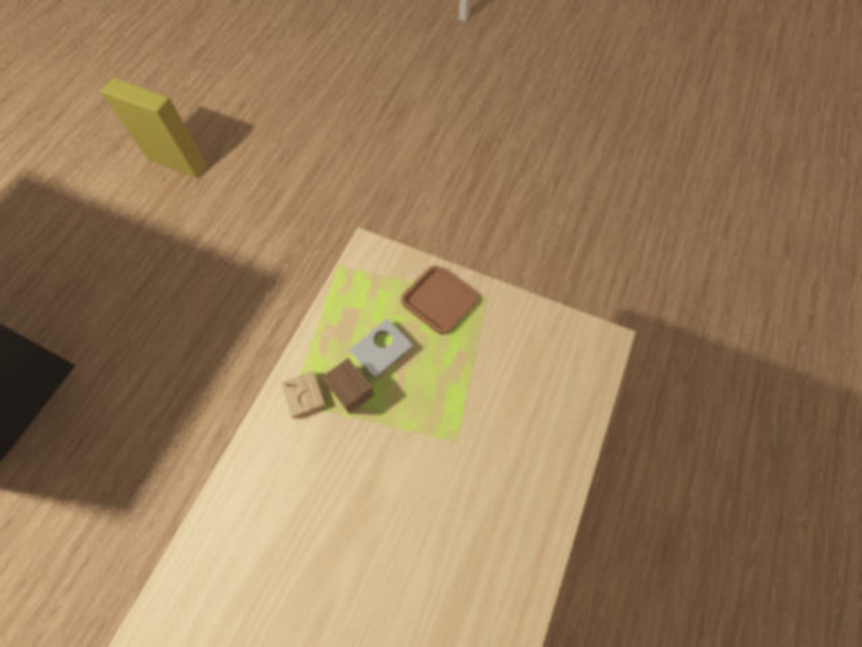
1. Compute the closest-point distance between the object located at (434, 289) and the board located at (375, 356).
43 mm.
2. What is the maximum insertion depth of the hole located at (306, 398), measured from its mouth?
3 mm.
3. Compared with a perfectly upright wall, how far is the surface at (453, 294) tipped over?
89°.
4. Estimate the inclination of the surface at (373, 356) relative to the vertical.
90°.
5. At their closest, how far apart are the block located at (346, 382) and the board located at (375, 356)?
15 mm.
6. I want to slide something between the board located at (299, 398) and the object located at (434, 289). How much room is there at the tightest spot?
209 mm.
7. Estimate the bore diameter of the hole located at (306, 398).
31 mm.
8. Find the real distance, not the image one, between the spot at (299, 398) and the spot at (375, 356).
153 mm.
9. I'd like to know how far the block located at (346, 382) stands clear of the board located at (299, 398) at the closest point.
13 mm.
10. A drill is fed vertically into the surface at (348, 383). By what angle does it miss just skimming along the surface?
90°.
